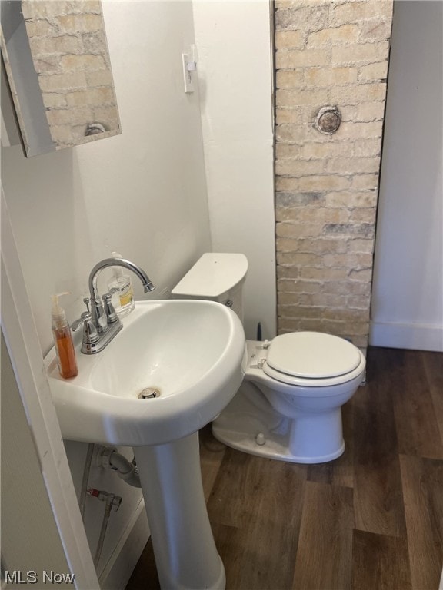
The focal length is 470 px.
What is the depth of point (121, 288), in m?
1.310
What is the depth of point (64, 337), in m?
1.030
